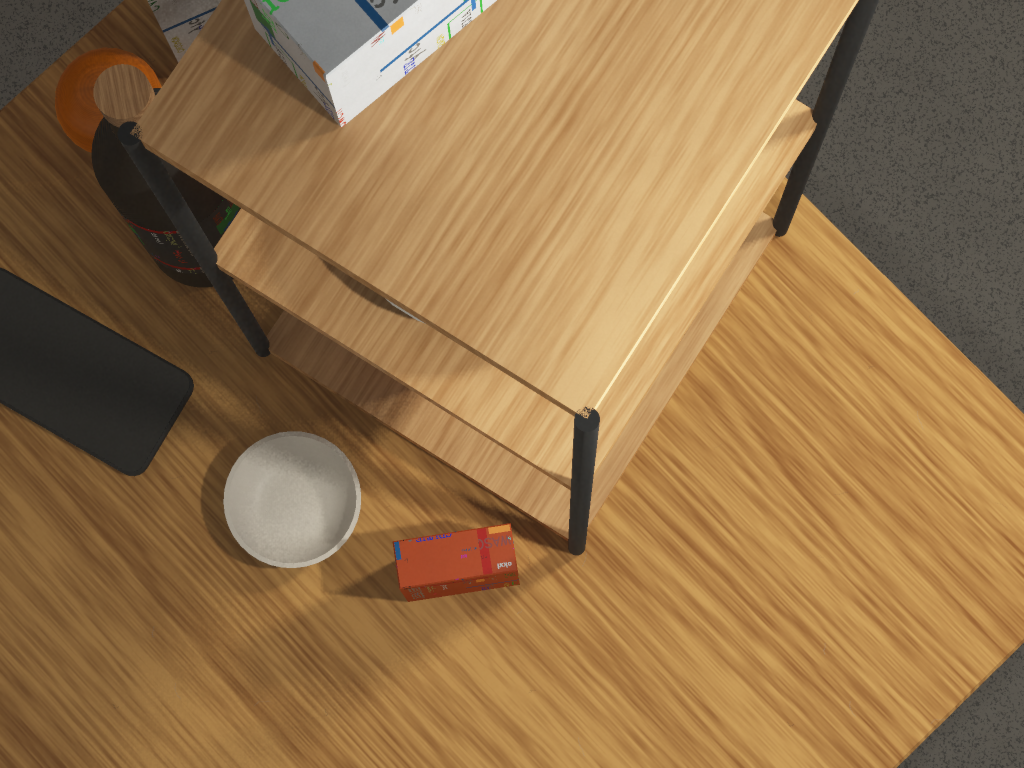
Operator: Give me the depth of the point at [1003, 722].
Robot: 226 centimetres.
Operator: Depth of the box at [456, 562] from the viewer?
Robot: 142 centimetres.
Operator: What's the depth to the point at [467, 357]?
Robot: 127 centimetres.
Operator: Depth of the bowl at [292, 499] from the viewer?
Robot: 151 centimetres.
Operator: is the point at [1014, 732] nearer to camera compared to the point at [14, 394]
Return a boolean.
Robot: False
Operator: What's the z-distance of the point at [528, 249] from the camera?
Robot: 104 centimetres.
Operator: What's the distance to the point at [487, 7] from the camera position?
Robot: 106 centimetres.
